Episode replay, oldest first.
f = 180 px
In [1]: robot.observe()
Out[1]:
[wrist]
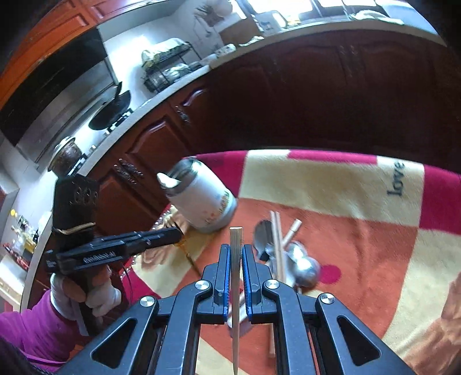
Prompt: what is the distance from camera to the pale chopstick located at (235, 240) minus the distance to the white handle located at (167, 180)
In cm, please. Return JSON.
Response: {"value_cm": -19.9}

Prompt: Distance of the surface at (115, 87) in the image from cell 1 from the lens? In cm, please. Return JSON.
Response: {"value_cm": 89.4}

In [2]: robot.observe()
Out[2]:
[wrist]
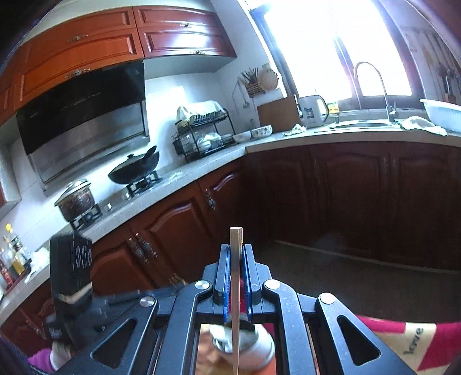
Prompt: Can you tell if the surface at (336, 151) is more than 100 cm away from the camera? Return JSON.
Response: {"value": false}

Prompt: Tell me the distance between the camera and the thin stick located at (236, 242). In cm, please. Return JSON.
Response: {"value_cm": 11.5}

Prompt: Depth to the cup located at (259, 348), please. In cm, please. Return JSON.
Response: {"value_cm": 22.2}

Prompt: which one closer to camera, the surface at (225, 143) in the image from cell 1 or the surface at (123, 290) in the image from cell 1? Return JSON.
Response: {"value": "surface at (123, 290) in the image from cell 1"}

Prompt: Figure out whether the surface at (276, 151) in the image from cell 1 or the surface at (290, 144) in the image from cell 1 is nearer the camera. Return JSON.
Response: {"value": "surface at (276, 151) in the image from cell 1"}

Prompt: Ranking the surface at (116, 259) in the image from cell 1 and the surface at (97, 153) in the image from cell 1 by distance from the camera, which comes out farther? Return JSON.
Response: {"value": "surface at (97, 153) in the image from cell 1"}

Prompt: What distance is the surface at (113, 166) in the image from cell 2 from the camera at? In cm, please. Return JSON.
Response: {"value_cm": 100.1}

